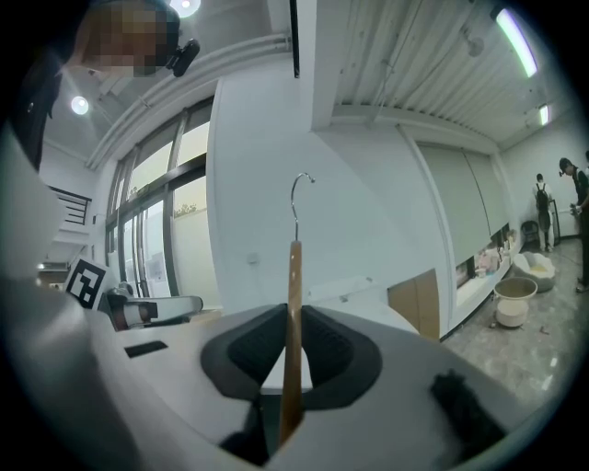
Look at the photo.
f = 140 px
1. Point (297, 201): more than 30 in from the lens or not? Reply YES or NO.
YES
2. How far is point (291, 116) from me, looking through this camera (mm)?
1249 mm
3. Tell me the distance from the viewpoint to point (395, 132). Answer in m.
1.219 m
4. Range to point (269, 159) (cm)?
118.3 cm
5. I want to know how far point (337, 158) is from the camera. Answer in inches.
46.0 in
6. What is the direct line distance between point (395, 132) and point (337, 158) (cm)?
95.4 cm
